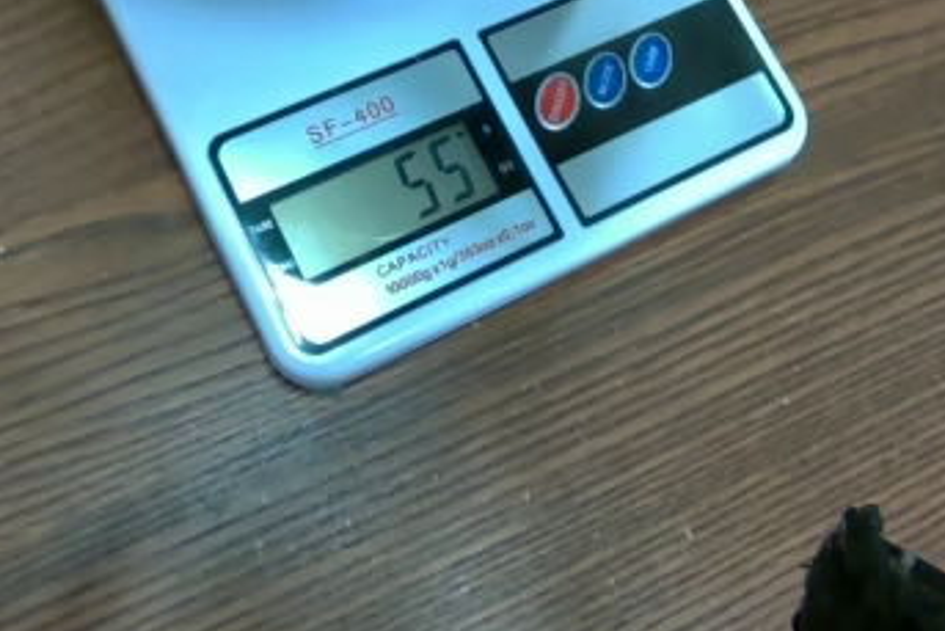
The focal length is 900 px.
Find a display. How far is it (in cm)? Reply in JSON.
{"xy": [354, 213], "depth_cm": 20.6}
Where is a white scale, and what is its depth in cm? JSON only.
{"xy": [458, 100], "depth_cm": 21.7}
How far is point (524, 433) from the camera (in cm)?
21.1
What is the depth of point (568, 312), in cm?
22.2
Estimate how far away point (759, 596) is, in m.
0.202
